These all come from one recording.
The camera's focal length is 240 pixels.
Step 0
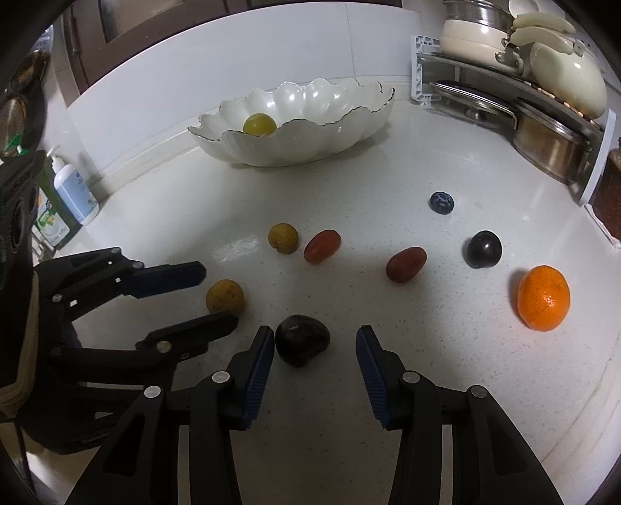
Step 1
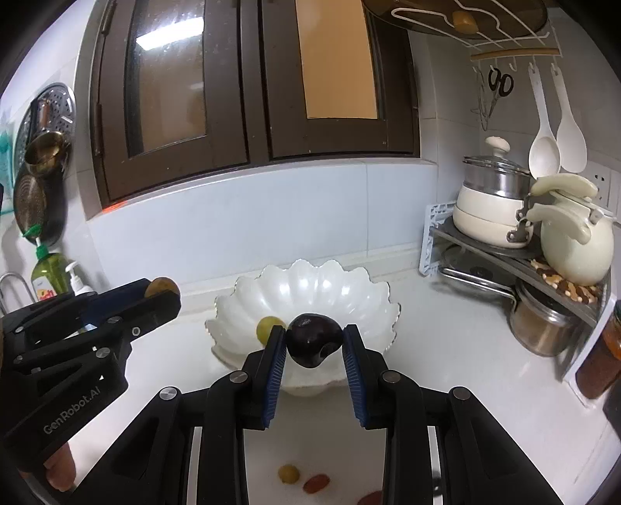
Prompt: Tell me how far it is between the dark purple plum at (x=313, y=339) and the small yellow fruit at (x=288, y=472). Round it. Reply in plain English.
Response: It comes to 19 centimetres.

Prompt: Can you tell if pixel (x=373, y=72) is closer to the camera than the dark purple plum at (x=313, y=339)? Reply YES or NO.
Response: NO

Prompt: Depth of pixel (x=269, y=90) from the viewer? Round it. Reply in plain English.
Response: It's 38 centimetres away.

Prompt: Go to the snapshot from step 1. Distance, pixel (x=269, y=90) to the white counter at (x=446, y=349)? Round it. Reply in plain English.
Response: That's roughly 57 centimetres.

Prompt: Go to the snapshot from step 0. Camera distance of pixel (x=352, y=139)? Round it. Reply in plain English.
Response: It's roughly 22 centimetres from the lens.

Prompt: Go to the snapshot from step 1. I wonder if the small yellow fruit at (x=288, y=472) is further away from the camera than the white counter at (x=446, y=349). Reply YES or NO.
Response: NO

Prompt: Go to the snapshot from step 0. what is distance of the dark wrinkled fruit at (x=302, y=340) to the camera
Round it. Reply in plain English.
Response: It's roughly 12 centimetres from the lens.

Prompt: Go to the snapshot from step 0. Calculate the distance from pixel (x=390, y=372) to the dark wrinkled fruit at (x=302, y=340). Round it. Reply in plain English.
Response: Approximately 5 centimetres.

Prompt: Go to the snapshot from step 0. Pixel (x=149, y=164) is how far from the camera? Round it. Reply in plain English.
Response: I'd estimate 37 centimetres.

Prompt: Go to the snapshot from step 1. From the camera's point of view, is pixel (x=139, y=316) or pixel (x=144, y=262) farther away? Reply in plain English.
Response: The more distant is pixel (x=144, y=262).

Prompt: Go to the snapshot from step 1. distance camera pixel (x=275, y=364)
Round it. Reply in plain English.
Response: Roughly 9 centimetres from the viewpoint.

